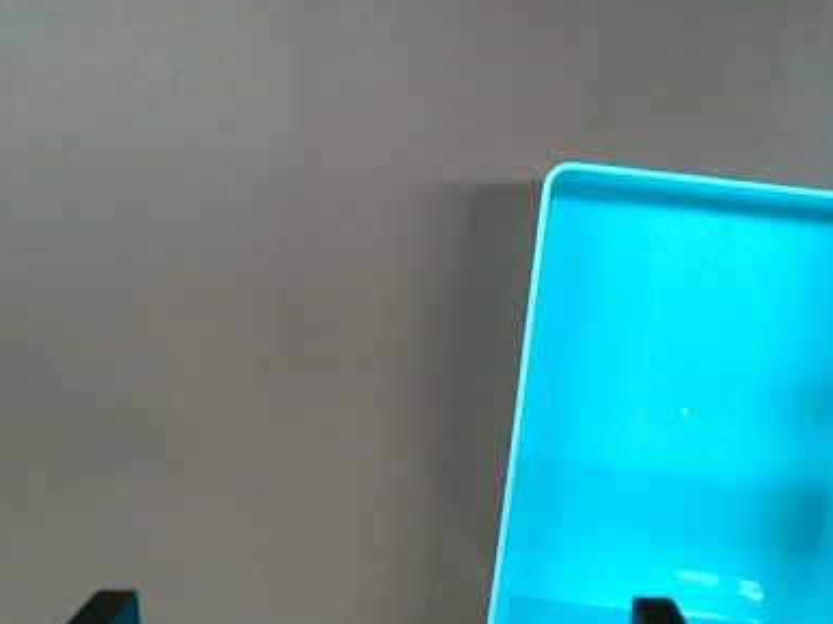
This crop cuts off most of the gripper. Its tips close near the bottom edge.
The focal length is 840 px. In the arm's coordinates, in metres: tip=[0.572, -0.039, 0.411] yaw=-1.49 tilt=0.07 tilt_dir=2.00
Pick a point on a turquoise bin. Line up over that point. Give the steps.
Turquoise bin: pixel (741, 346)
Spot straight below the gripper: (465, 314)
Offset right in the image ≈ 0.178 m
Offset up in the image ≈ -0.021 m
Image right, in the arm's axes = (cos(yaw), sin(yaw)) = (cos(-1.49), sin(-1.49)) = (0.081, -0.997)
Image up, in the arm's axes = (-sin(yaw), cos(yaw)) = (0.997, 0.081)
Move = offset right × image right + offset up × image up = 0.178 × (0.081, -0.997) + (-0.021) × (0.997, 0.081) = (-0.007, -0.179) m
New position = tip + move = (0.572, -0.039) + (-0.007, -0.179) = (0.565, -0.218) m
Length of the move = √((-0.007)² + (-0.179)²) = 0.179 m
Lined up already (within 0.02 m)? 0.179 ≥ 0.02, so no
